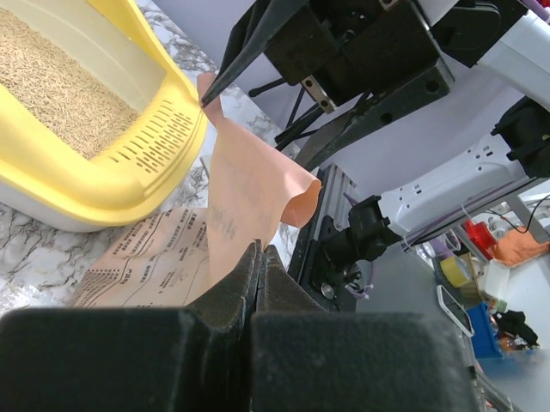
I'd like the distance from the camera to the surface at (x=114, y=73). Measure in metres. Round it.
0.47 metres.
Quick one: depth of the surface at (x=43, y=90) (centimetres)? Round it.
Its depth is about 38 centimetres.
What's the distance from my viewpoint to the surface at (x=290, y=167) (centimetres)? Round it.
I'd say 16 centimetres.
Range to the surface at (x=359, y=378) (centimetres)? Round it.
It's roughly 3 centimetres from the lens.
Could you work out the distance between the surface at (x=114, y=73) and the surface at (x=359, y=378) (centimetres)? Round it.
Around 54 centimetres, point to point.
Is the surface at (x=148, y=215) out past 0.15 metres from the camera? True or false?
true
